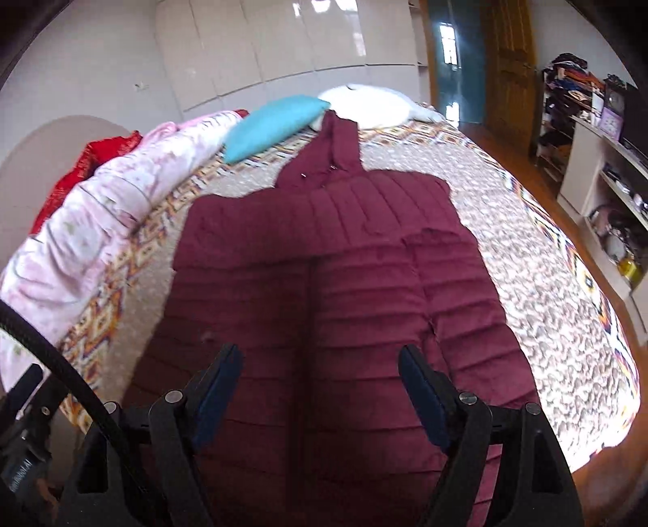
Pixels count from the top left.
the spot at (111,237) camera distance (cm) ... 56
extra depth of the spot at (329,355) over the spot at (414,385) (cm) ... 17
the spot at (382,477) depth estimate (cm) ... 17
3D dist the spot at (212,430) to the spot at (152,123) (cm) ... 231
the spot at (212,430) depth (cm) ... 7
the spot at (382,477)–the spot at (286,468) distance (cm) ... 9
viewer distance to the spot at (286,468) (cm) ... 18
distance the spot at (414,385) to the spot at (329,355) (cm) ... 18
